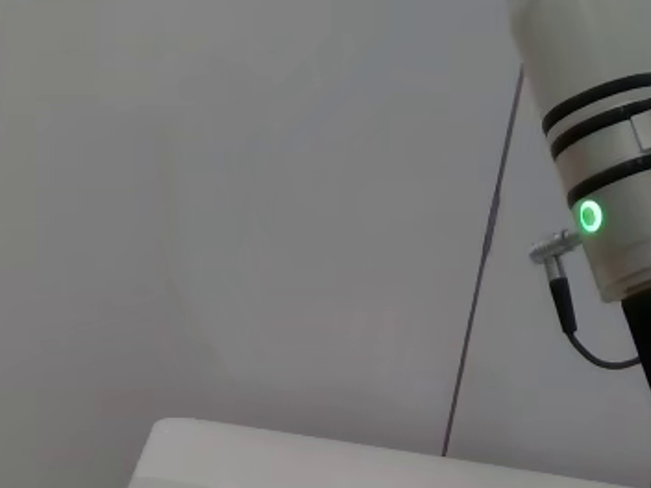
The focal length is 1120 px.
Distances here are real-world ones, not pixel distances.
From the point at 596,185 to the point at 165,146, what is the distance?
0.454m

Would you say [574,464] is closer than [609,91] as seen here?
No

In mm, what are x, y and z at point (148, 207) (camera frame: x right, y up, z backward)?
(-131, 27, -845)

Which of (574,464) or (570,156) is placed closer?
(570,156)

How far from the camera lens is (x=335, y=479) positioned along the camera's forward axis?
0.757m

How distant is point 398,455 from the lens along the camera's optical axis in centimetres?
84.3

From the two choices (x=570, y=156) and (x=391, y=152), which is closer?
(x=570, y=156)

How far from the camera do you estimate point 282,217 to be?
2.778ft

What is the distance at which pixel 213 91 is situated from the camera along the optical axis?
2.729ft

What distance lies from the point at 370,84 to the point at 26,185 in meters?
0.263

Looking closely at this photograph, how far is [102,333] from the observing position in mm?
859

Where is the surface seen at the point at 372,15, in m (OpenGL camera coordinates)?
(0.035, 0.168, -0.824)

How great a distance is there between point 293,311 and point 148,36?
23.0 centimetres

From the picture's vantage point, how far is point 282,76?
830 mm

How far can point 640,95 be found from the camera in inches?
17.66

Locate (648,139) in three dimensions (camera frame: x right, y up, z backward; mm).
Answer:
(129, 42, -440)

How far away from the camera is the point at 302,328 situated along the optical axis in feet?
2.821

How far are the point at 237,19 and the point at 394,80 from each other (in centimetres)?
12.3

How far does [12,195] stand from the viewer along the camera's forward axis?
0.843m

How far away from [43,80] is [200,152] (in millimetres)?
122

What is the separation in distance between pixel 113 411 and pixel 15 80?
10.08 inches
